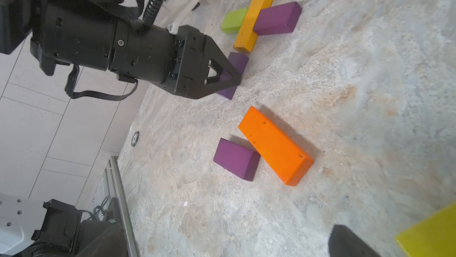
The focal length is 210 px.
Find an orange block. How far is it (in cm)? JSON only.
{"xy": [287, 159], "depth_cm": 18.4}
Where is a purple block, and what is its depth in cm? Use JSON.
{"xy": [278, 18], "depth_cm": 25.3}
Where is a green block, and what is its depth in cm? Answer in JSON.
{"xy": [235, 17], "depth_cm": 34.0}
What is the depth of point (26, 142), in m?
0.598
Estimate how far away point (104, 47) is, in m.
0.202
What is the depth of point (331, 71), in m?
0.195
